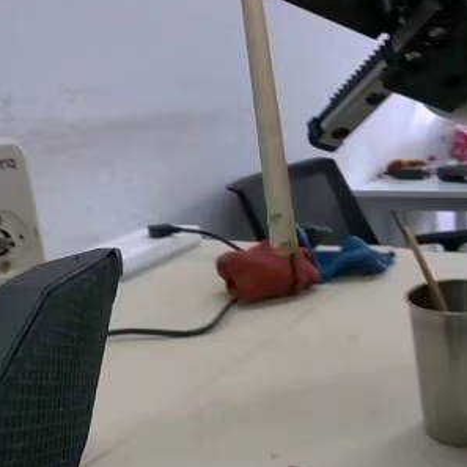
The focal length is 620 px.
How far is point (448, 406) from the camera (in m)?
0.361
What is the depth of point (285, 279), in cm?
68.4
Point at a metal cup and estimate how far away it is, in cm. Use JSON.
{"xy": [461, 345], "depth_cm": 35.0}
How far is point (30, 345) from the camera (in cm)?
6.8
